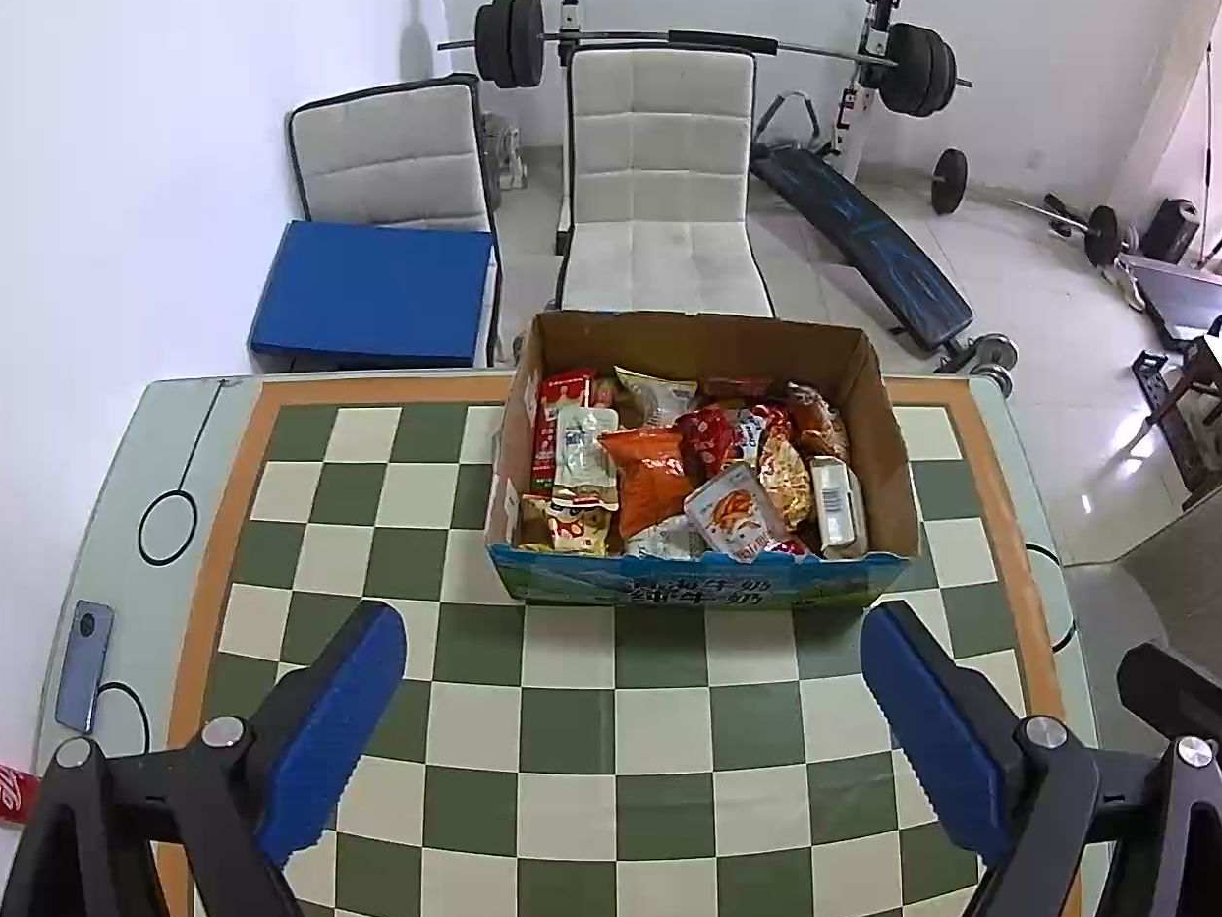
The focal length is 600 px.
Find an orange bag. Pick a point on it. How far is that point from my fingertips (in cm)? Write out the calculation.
Where the fingertips would meet: pixel (625, 596), depth ≈ 13.1 cm
Orange bag: pixel (655, 482), depth ≈ 50.9 cm
Forward = object depth − fingertip depth = 50.9 − 13.1 = 37.8 cm
Right of the fingertips ≈ 2.5 cm
Down from the fingertips ≈ 0.1 cm
Straight-line distance = √(forward² + right² + down²) = √(37.8² + 2.5² + 0.1²) = 37.9 cm
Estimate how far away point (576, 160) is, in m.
1.264
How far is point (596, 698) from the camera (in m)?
0.460
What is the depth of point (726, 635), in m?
0.493
